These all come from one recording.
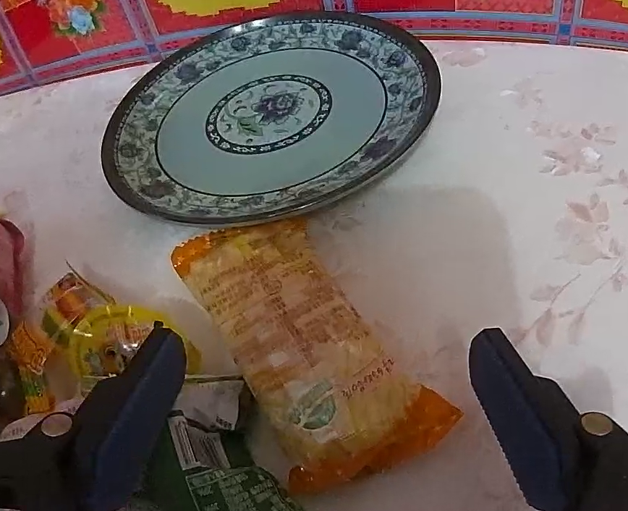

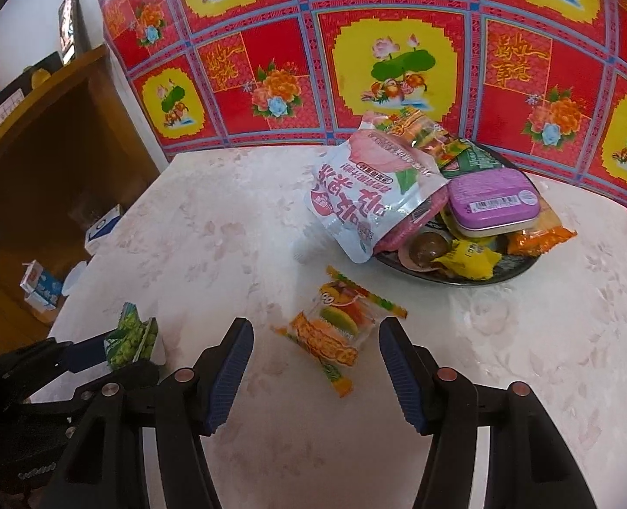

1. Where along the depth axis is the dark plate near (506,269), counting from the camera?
13.0 cm
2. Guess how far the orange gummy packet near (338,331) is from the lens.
12.4 cm
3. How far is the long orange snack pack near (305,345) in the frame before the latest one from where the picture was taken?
12.5 cm
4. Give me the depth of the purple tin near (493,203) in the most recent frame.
12.3 cm
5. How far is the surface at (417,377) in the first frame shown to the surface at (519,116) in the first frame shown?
13.6 cm
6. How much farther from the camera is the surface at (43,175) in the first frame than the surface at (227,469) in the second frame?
13.6 cm
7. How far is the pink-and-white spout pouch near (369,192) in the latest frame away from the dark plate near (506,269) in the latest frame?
9.6 cm
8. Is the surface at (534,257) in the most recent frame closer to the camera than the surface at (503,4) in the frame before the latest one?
yes
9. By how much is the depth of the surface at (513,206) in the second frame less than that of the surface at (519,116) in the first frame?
7.4 cm
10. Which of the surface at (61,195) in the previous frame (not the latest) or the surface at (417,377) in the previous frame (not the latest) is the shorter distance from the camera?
the surface at (417,377) in the previous frame (not the latest)
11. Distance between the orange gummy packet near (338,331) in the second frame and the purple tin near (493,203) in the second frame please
11.0 cm
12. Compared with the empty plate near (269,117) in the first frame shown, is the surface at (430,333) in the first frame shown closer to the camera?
yes
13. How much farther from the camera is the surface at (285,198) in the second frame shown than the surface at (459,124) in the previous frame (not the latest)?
3.0 cm
